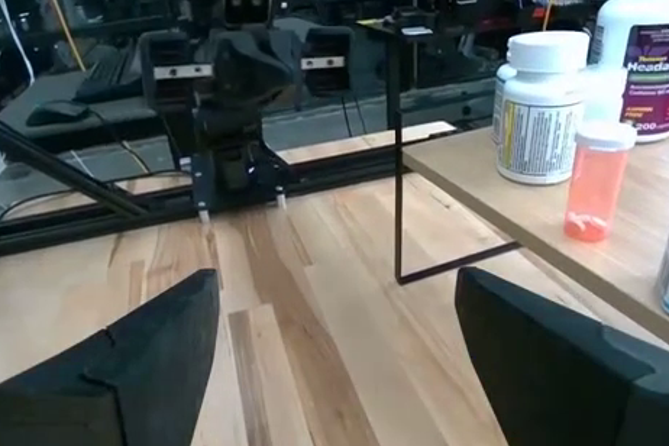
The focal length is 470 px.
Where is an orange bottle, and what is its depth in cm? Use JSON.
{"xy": [604, 139], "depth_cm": 22.9}
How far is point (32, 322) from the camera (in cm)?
47.4
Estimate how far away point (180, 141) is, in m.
0.912
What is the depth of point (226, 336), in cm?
42.8
